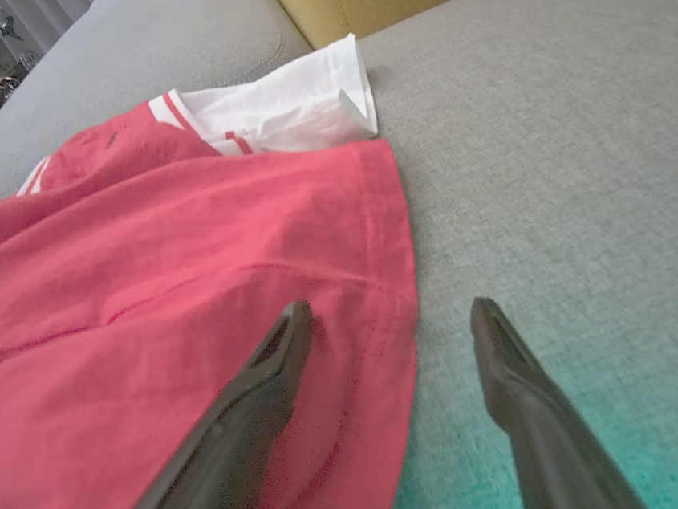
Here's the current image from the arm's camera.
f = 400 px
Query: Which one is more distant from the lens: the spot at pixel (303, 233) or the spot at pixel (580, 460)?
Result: the spot at pixel (303, 233)
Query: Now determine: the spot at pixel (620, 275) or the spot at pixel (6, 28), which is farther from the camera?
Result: the spot at pixel (6, 28)
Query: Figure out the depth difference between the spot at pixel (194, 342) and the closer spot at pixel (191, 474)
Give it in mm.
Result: 39mm
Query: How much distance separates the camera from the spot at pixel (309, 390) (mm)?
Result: 101mm
